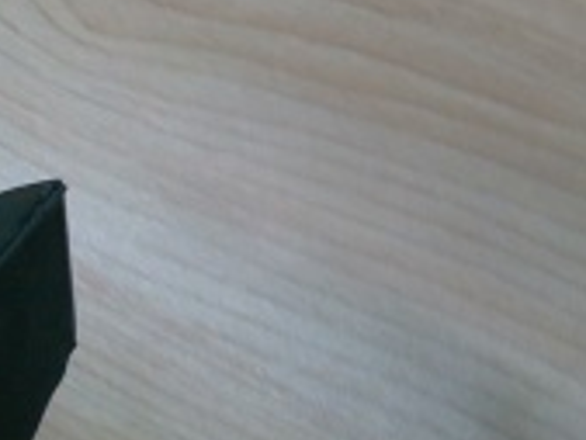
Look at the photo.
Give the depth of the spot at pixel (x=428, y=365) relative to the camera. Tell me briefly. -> Along the camera's viewing axis, the spot at pixel (x=428, y=365) is 5.5 inches out.
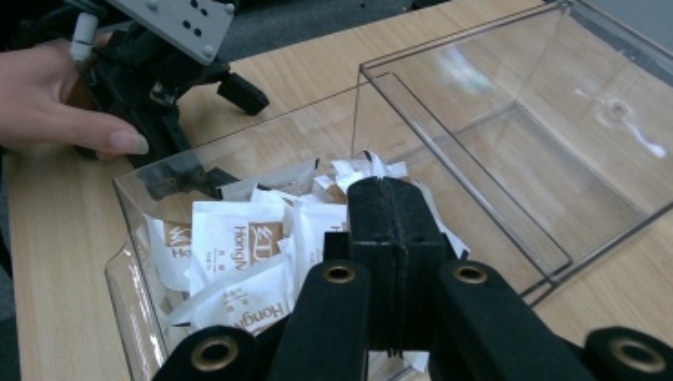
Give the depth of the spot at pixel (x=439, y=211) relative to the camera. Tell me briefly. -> Along the camera's viewing axis, the spot at pixel (x=439, y=211) is 8.9 inches out.
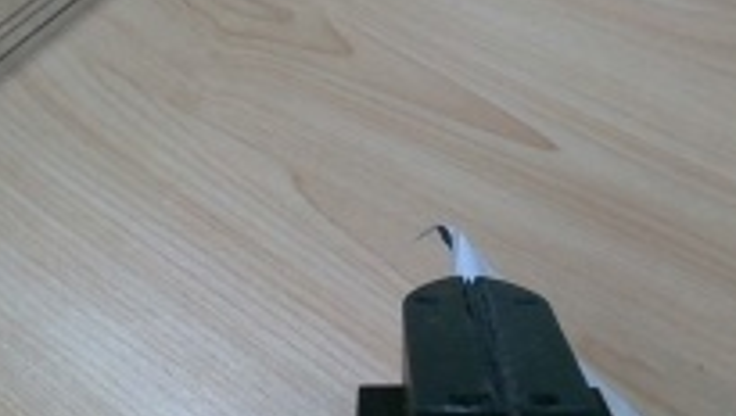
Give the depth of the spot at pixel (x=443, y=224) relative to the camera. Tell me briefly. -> Along the camera's viewing axis, the spot at pixel (x=443, y=224) is 8.3 inches out.
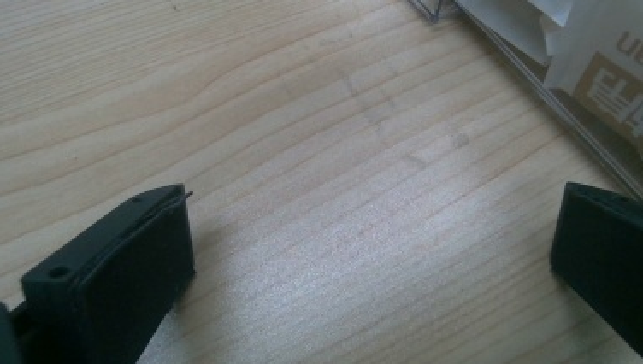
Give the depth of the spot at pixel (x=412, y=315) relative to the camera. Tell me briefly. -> Along the camera's viewing axis, the spot at pixel (x=412, y=315) is 4.0 inches out.
